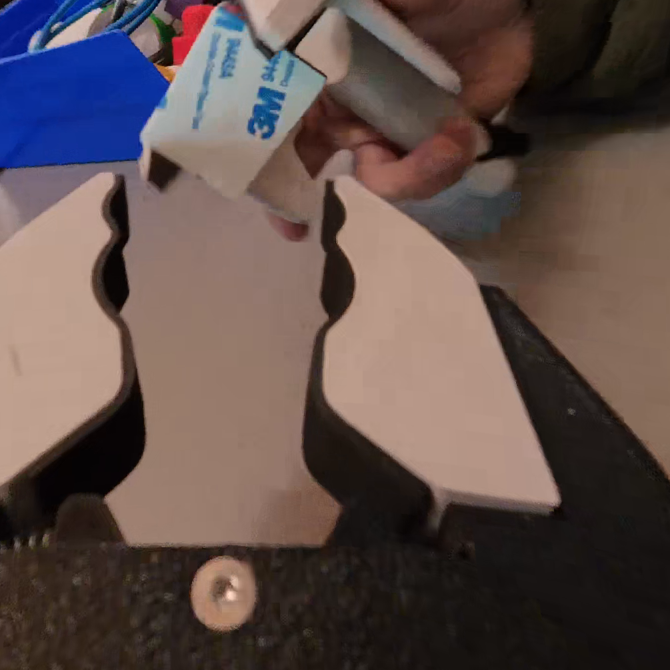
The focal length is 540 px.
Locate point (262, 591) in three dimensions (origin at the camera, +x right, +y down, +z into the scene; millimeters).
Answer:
(-8, 23, 55)

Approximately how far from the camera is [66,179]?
38.7 cm

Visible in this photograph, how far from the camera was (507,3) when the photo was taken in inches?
8.11

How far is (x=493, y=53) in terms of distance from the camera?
21.7 centimetres

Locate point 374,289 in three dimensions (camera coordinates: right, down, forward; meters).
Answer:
(0.006, -0.009, 0.093)

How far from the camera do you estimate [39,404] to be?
0.222ft

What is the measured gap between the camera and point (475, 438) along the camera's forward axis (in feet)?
0.248

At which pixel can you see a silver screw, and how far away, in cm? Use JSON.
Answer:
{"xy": [223, 591], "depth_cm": 5.7}

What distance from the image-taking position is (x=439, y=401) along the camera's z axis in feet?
0.258

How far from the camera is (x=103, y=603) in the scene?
0.051 metres

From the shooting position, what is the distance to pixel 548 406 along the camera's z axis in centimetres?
8.1
